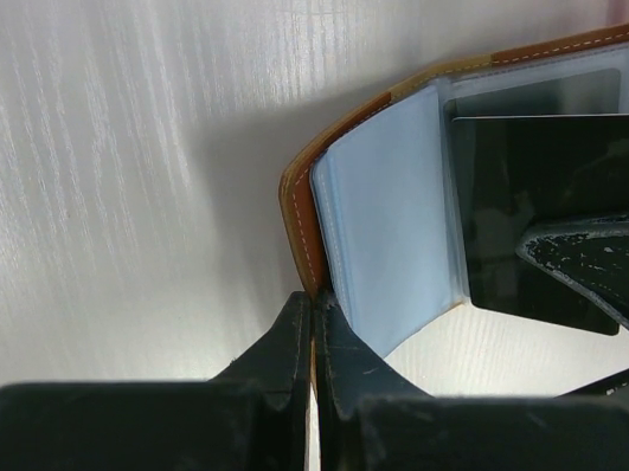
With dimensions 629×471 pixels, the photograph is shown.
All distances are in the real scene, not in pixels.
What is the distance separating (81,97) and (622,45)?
6.41 inches

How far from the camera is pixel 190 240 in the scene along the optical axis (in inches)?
5.92

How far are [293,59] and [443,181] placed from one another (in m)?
0.068

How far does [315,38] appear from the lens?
0.464 ft

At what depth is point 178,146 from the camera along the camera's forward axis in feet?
0.452

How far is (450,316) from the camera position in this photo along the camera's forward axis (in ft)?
0.692

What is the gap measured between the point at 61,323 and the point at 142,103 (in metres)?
0.074

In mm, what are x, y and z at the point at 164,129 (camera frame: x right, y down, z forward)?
(-44, -31, 135)

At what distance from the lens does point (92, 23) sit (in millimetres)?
119

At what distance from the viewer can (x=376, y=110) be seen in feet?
0.478

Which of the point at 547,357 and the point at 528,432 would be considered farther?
the point at 547,357

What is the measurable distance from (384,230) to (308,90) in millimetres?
51

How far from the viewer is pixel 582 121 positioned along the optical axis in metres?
0.140

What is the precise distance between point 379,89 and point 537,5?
0.068m

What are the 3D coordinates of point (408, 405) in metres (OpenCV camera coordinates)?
(0.007, 0.012, 0.033)

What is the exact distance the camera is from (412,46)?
15.4cm

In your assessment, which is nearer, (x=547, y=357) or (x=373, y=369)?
(x=373, y=369)

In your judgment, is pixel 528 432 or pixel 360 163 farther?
pixel 360 163

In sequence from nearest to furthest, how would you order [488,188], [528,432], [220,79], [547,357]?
[528,432] < [220,79] < [488,188] < [547,357]

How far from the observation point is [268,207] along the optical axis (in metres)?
0.156

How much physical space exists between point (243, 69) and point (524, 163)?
0.310 feet

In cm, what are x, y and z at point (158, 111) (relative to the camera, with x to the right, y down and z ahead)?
(-4.5, -3.5, 13.3)

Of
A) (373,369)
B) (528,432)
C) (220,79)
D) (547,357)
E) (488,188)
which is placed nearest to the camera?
(528,432)
